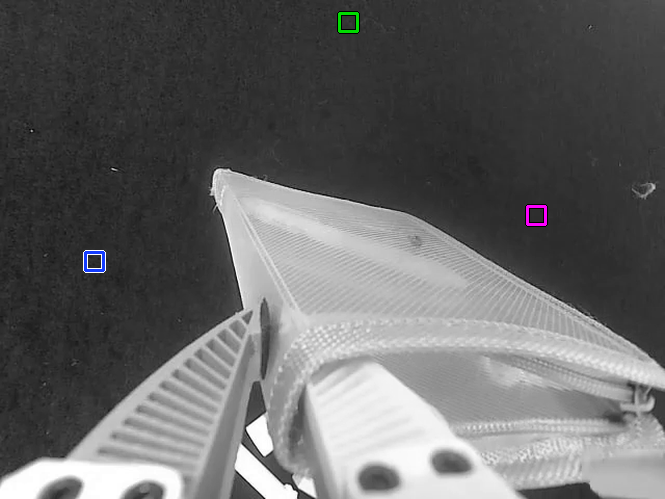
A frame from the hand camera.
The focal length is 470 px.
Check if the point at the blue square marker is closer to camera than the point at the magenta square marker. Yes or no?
yes
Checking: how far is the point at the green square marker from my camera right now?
31.6 centimetres
